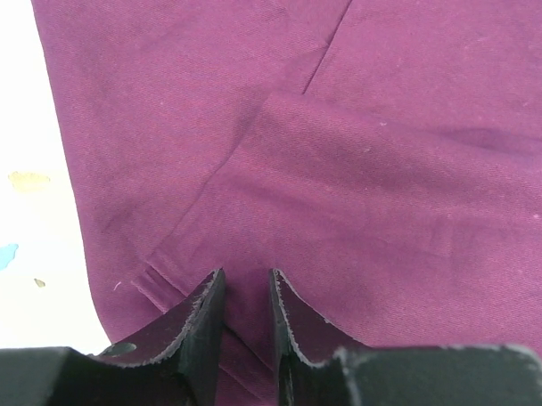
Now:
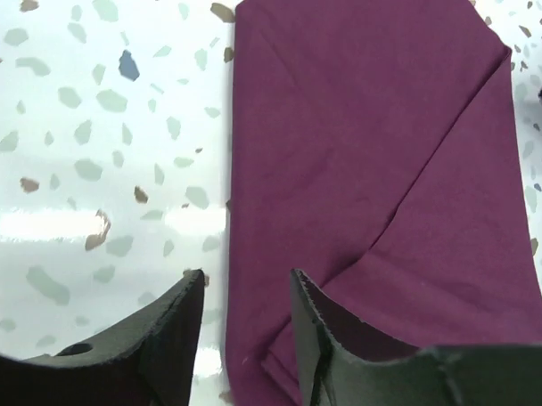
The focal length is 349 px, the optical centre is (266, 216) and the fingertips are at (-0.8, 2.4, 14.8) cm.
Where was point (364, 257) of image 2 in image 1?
[271, 99]
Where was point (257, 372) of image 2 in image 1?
[133, 297]
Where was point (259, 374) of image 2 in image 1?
[136, 299]
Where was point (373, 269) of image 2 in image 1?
[292, 115]
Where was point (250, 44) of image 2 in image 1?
out of view
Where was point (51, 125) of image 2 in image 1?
out of view
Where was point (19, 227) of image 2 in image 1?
out of view
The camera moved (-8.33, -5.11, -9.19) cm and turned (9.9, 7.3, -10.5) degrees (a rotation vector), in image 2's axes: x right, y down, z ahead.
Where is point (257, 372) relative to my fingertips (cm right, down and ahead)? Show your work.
In image 1: (133, 297)
Lens distortion: small
With the camera's turn undone = (133, 297) rotated by (-9.9, -7.3, 10.5) degrees = (50, 337)
Parallax in x = 50 - 257 = -207 px
Pixels from centre = 50 - 266 = -216 px
Depth = (focal length · move right - pixels from centre · move ahead) / parallax = (349 · (-8.33) - (-216) · (-9.19)) / (-207) = (-2907.17 - 1985.04) / (-207) = -4892.21 / (-207) = 23.6 cm
Right of the camera = (x - centre x) · depth / focal length = (257 - 266) · 23.6 / 349 = -0.6 cm
Down from the camera = (y - centre y) · depth / focal length = (372 - 216) · 23.6 / 349 = 10.5 cm
Offset = (right, down, depth) - fingertips = (-0.6, 10.5, 23.6) - (-0.8, 2.4, 14.8) = (0.2, 8.1, 8.8) cm
Between the fingers? no
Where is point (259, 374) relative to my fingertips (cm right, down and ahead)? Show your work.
In image 1: (136, 299)
Lens distortion: small
With the camera's turn undone = (136, 299) rotated by (-9.9, -7.3, 10.5) degrees = (53, 340)
Parallax in x = 53 - 259 = -206 px
Pixels from centre = 53 - 266 = -213 px
Depth = (focal length · move right - pixels from centre · move ahead) / parallax = (349 · (-8.33) - (-213) · (-9.19)) / (-206) = (-2907.17 - 1957.47) / (-206) = -4864.64 / (-206) = 23.6 cm
Right of the camera = (x - centre x) · depth / focal length = (259 - 266) · 23.6 / 349 = -0.5 cm
Down from the camera = (y - centre y) · depth / focal length = (374 - 216) · 23.6 / 349 = 10.7 cm
Offset = (right, down, depth) - fingertips = (-0.5, 10.7, 23.6) - (-0.8, 2.4, 14.8) = (0.3, 8.3, 8.8) cm
Between the fingers? no
